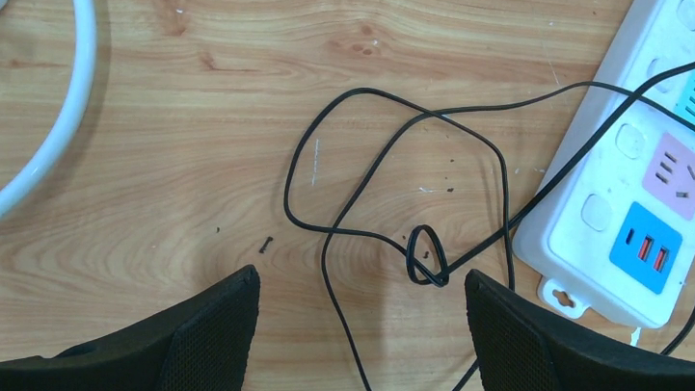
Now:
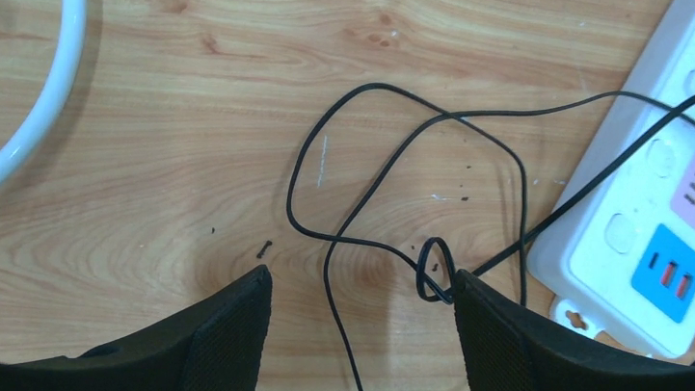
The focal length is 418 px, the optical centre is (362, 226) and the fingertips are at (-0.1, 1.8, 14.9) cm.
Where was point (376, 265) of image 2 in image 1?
[371, 255]
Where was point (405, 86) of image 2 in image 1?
[388, 89]
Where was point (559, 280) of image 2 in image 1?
[543, 261]
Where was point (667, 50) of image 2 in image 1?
[630, 42]
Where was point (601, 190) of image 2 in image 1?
[576, 173]
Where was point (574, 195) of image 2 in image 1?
[550, 179]
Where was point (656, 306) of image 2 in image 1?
[636, 279]
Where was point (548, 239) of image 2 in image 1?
[530, 223]
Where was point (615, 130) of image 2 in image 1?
[587, 119]
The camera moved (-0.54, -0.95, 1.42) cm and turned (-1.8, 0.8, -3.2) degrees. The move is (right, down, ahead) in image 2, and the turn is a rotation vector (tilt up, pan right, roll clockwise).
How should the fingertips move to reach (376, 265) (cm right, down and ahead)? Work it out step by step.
In image 1: (371, 255)
Lens distortion: small
With the camera's turn undone = (371, 255) rotated by (1.8, -0.8, 3.2) degrees = (364, 242)
Shift in y = 242 − 265 = -23 px
Pixels from centre = 242 − 226 = 16 px
Depth = (focal length × move down − pixels from centre × move ahead) / shift = (418 × (-0.95) − 16 × 1.42) / (-23) = (-397.1 − 22.72) / (-23) = -419.82 / (-23) = 18.3 cm
Right of the camera = (x − centre x) × depth / focal length = (376 − 362) × 18.3 / 418 = 0.6 cm
Down from the camera = (y − centre y) × depth / focal length = (265 − 226) × 18.3 / 418 = 1.7 cm
Offset = (right, down, depth) − fingertips = (0.6, 1.7, 18.3) − (-0.1, 1.8, 14.9) = (0.7, -0.1, 3.4) cm
Would the fingertips close on that exact spot? no
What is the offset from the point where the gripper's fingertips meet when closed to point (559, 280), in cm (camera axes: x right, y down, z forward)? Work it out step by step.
In image 1: (543, 261)
Lens distortion: small
With the camera's turn undone = (543, 261) rotated by (1.8, -0.8, 3.2) degrees = (534, 257)
Shift in x = 534 − 559 = -25 px
Pixels from centre = 534 − 362 = 172 px
Depth = (focal length × move right − pixels from centre × move ahead) / shift = (418 × (-0.54) − 172 × 1.42) / (-25) = (-225.72 − 244.24) / (-25) = -469.96 / (-25) = 18.8 cm
Right of the camera = (x − centre x) × depth / focal length = (559 − 362) × 18.8 / 418 = 8.9 cm
Down from the camera = (y − centre y) × depth / focal length = (280 − 226) × 18.8 / 418 = 2.4 cm
Offset = (right, down, depth) − fingertips = (8.9, 2.4, 18.8) − (-0.1, 1.8, 14.9) = (9.0, 0.6, 3.9) cm
Would the fingertips close on that exact spot? no
